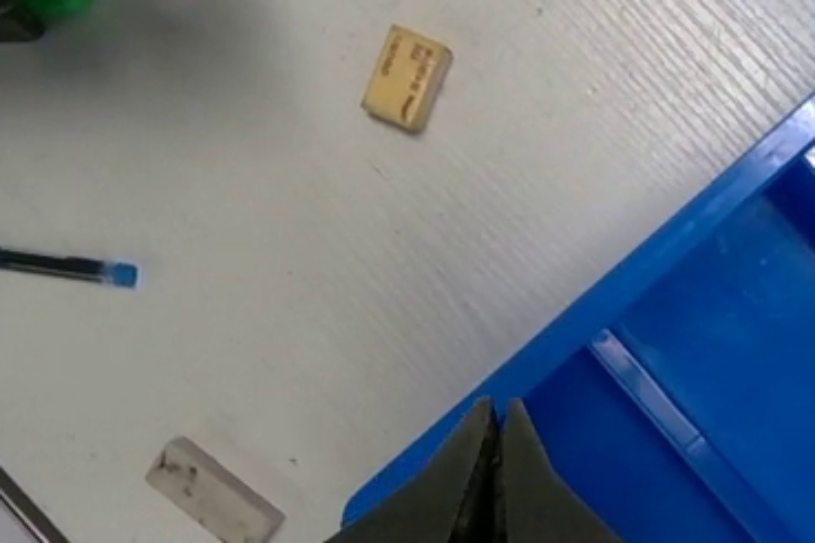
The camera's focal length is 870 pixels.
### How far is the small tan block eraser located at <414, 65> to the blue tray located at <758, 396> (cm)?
17.2

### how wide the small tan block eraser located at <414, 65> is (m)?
0.023

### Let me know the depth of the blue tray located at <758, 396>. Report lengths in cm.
31.0

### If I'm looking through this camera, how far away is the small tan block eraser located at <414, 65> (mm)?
311

